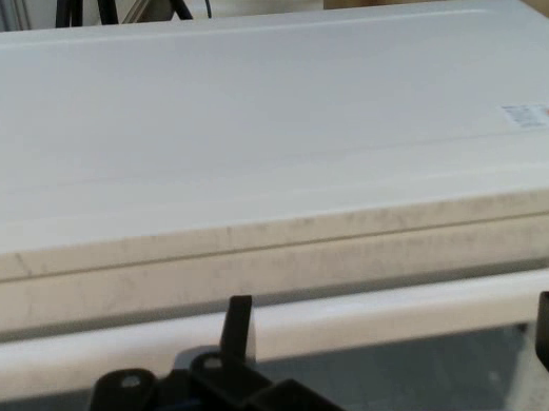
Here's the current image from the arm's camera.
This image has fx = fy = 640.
(1) For this image, determine the depth of the surface at (30, 304). [inches] Answer in a sentence.
Solution: The z-distance from the camera to the surface at (30, 304) is 12.1 inches.
(2) How far does the surface at (495, 314) lie from the point of view of this shot in inches? Answer in a sentence.
Solution: Looking through the camera, the surface at (495, 314) is about 11.7 inches away.
(3) Which sits further from the lens, the surface at (144, 265) or the surface at (510, 95)? Answer in a sentence.
Solution: Between the surface at (510, 95) and the surface at (144, 265), the greater distance from the camera belongs to the surface at (510, 95).
(4) What's the range from the camera to the surface at (445, 190) in inches? Answer in a sentence.
Solution: From the viewpoint of this photo, the surface at (445, 190) is 12.9 inches away.
(5) From this vantage point, how far off is the surface at (6, 84) in inches? Answer in a sentence.
Solution: From the viewpoint of this photo, the surface at (6, 84) is 17.8 inches away.
(6) What's the camera's distance to the surface at (294, 299) in inches? Answer in a sentence.
Solution: The distance from the camera to the surface at (294, 299) is 13.2 inches.
